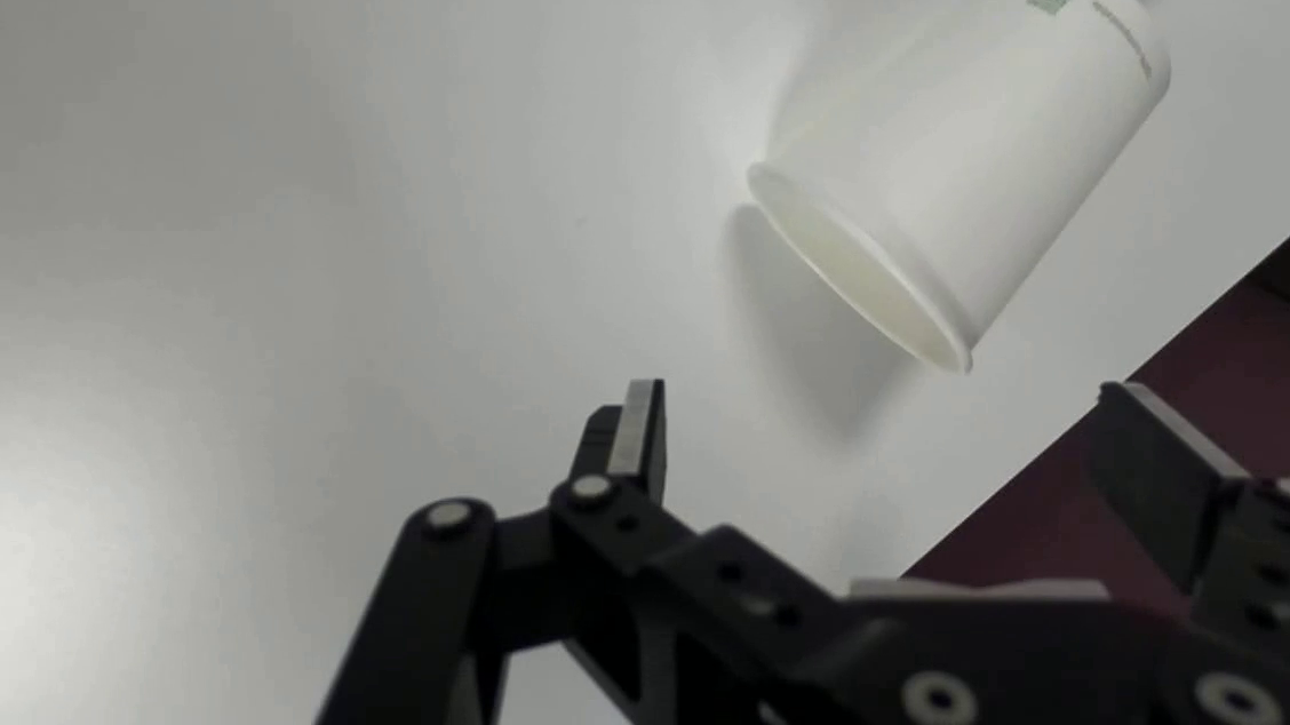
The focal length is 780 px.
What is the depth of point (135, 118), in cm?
18.3
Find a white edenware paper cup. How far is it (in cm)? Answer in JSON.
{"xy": [922, 191], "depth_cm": 17.3}
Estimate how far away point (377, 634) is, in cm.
8.5
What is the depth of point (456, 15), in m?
0.191
